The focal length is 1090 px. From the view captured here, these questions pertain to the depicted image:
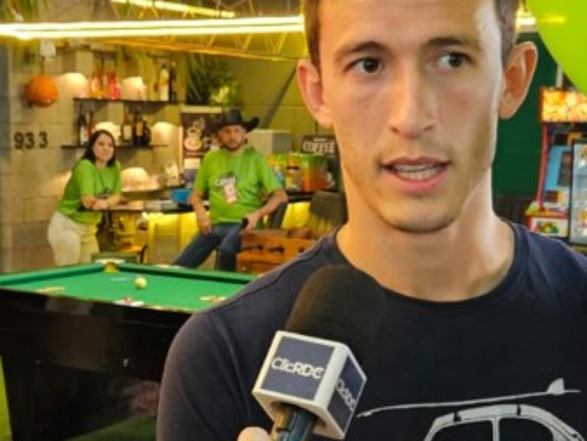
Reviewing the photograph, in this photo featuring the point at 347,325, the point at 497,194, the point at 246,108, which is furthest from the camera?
the point at 246,108

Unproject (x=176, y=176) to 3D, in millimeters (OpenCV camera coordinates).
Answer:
(-1392, -508, 13023)

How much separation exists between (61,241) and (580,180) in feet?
15.1

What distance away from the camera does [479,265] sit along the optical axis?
1598 mm

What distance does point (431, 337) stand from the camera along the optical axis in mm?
1517

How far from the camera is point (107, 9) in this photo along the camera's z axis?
11.5 meters

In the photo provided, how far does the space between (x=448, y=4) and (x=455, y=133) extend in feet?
0.57

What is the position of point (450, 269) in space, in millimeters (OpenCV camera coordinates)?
(222, 71, 1580)

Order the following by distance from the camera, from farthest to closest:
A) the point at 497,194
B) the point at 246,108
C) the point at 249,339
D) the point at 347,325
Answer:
the point at 246,108, the point at 497,194, the point at 249,339, the point at 347,325

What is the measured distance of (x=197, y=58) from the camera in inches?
540

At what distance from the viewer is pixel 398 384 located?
1.48m

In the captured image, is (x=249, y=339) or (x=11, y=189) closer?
(x=249, y=339)

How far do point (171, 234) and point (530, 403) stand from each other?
10.8 metres

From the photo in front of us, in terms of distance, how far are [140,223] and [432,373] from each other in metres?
10.6

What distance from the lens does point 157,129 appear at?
43.0 feet

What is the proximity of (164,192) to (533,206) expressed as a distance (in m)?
5.02

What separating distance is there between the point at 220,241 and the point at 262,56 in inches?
157

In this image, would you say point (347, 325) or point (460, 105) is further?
point (460, 105)

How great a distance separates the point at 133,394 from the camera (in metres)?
6.77

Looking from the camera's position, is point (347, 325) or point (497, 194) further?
point (497, 194)

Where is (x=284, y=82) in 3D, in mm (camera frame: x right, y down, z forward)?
(-122, -1671, 13677)

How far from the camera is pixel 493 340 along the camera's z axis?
59.9 inches

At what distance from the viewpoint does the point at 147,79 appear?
42.4 ft
